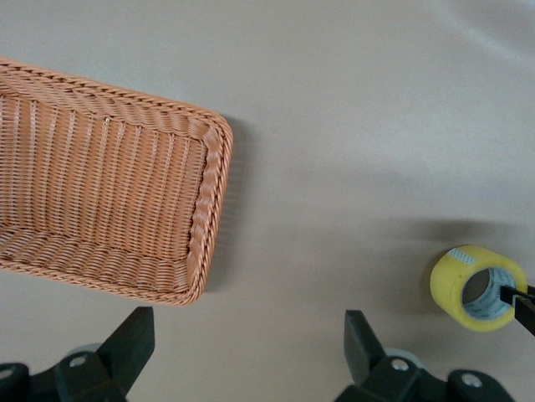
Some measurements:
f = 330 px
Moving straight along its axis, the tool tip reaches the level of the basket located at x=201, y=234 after 259 millimeters.
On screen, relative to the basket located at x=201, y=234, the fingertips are lower.
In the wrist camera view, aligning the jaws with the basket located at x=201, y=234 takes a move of 80 millimeters left and 1 millimeter up.
